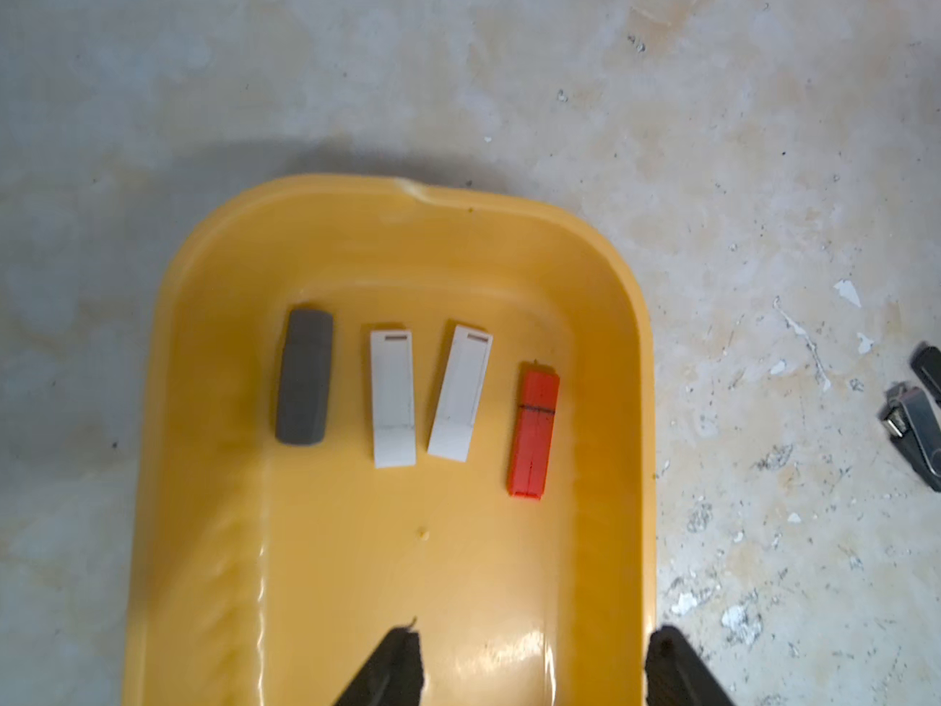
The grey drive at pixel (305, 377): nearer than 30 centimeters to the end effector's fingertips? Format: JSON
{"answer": true}

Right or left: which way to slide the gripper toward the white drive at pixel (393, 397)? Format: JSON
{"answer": "left"}

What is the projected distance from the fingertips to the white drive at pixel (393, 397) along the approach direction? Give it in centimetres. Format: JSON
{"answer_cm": 12.4}

